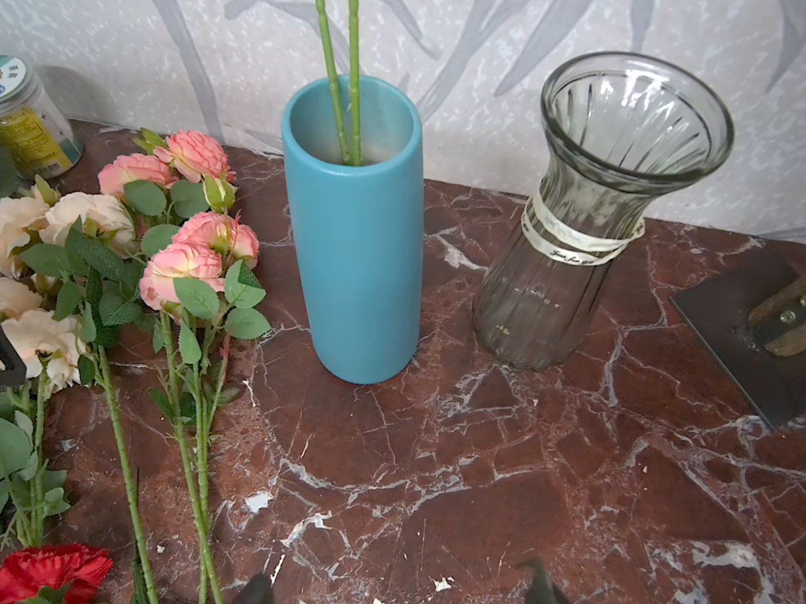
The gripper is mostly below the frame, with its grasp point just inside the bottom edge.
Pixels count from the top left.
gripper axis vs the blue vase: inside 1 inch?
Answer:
nope
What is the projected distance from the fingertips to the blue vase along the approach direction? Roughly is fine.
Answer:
7 inches
